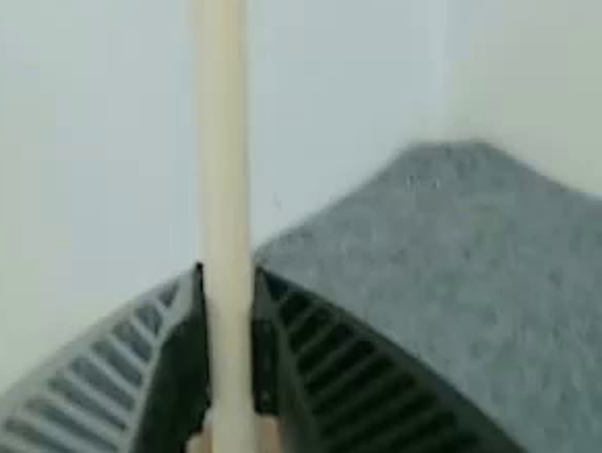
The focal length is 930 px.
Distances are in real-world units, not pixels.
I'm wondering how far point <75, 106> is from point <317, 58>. Around 189 mm.
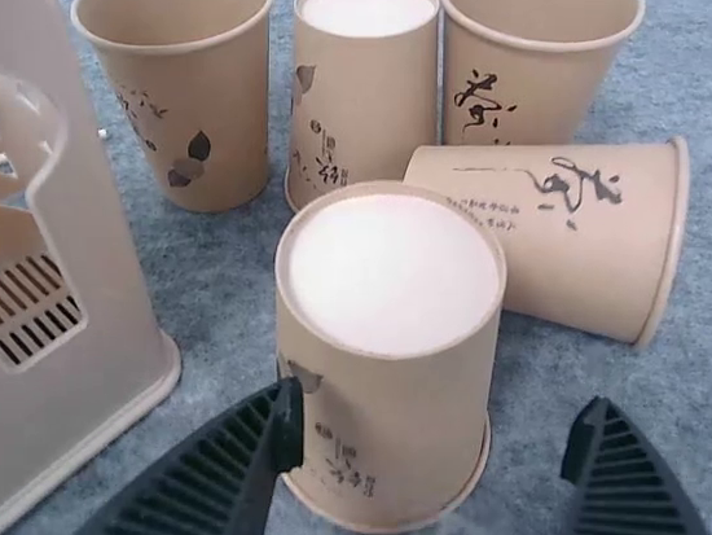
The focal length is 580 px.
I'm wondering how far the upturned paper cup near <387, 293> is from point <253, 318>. Around 98 mm.
